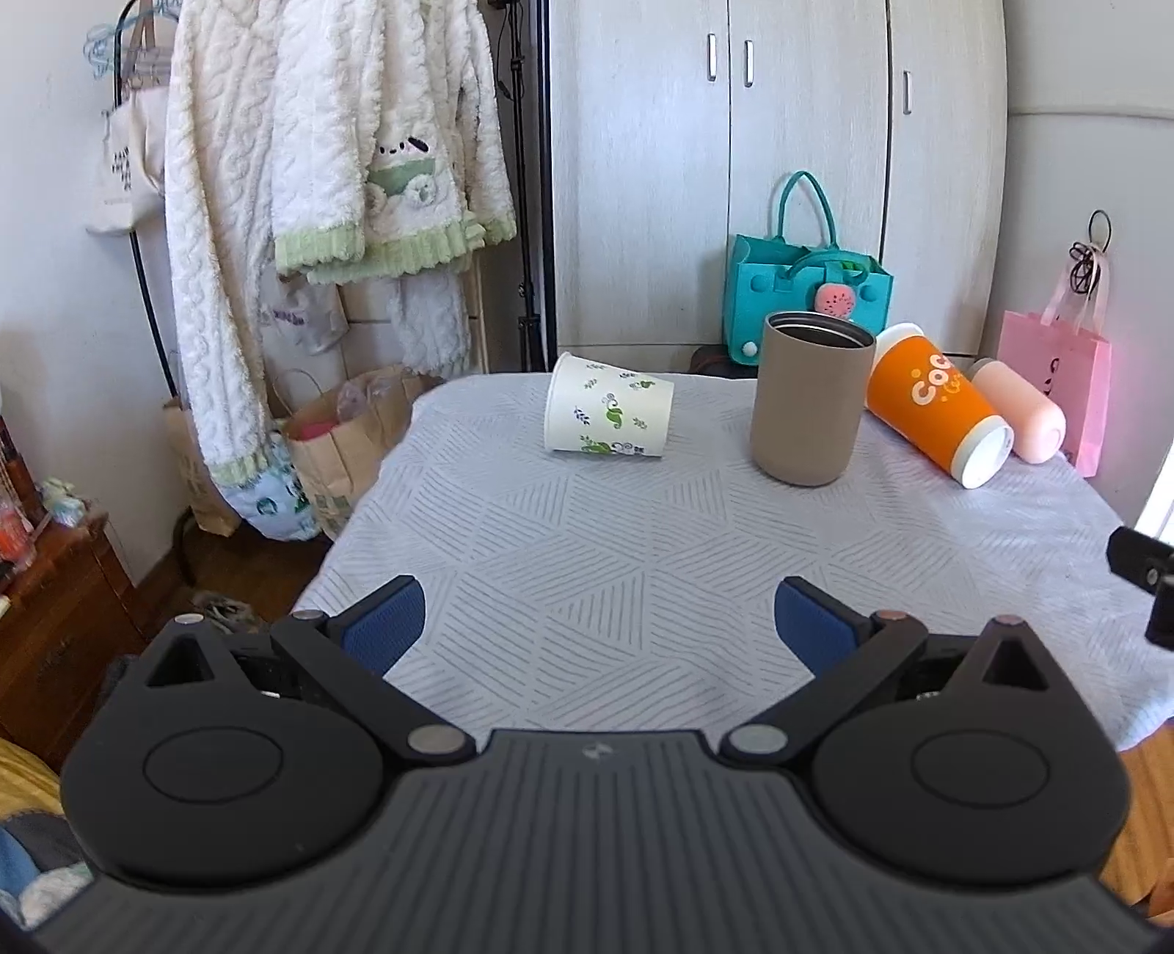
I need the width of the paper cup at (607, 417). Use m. 0.081 m.
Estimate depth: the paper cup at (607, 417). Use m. 0.353 m.
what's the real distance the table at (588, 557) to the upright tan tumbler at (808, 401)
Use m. 0.162 m.
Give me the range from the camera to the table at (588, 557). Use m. 0.296 m.
